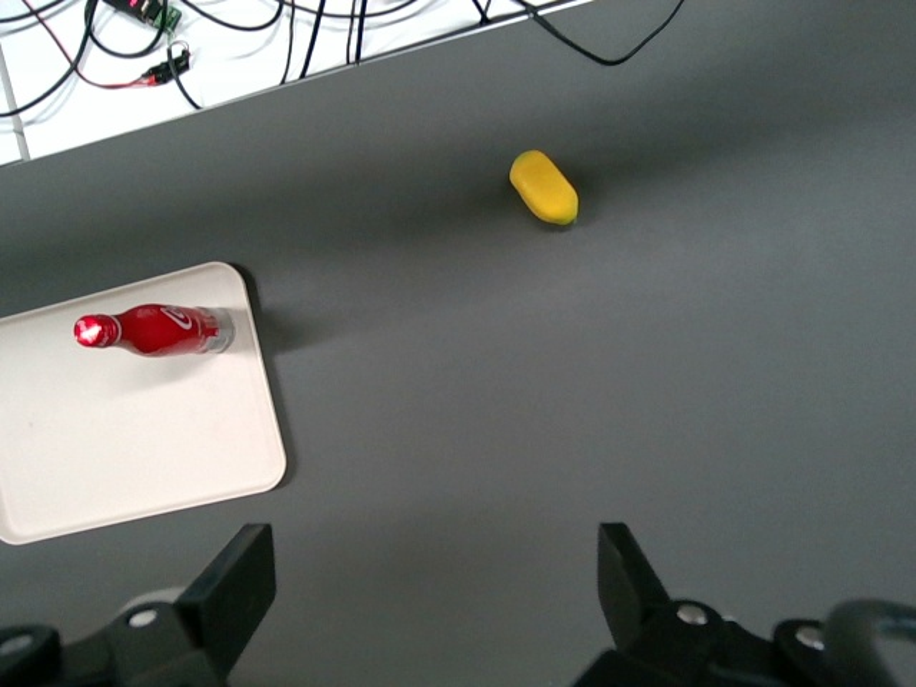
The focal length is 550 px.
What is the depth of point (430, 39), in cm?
60.8
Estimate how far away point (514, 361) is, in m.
0.601
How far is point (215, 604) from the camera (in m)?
0.110
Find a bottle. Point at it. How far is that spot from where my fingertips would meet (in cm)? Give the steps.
Where the fingertips would meet: at (430, 533), depth ≈ 15.5 cm
Bottle: at (153, 329), depth ≈ 50.5 cm
Forward = object depth - fingertip depth = 50.5 - 15.5 = 35.0 cm
Right of the fingertips ≈ -27.7 cm
Down from the fingertips ≈ -6.7 cm
Total distance = sqrt(forward^2 + right^2 + down^2) = sqrt(35.0^2 + (-27.7)^2 + (-6.7)^2) = 45.1 cm
